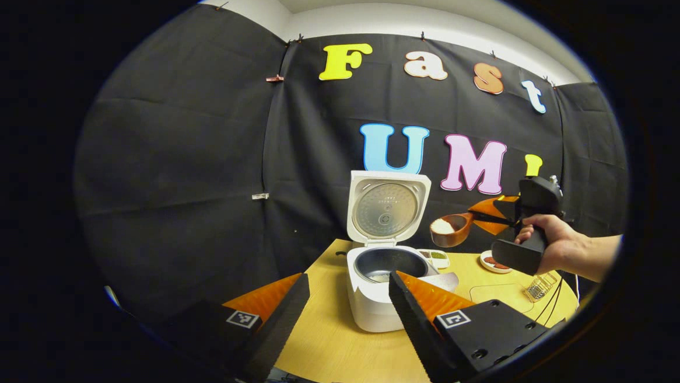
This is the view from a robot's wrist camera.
The distance between the camera and the point at column 402, row 261 comes out to 52.7 centimetres.
The distance between the lens and the point at column 308, row 196 is 98.8 centimetres.
The camera is separated from the point at column 333, row 294 by 49.8 centimetres.
Taking the point at column 223, row 128 as the reference, the point at column 467, row 208 is farther away by 13.5 centimetres.
The picture puts the point at column 237, row 193 at a depth of 78.0 centimetres.
By my estimate, the point at column 389, row 74 is 77.0 centimetres from the camera.
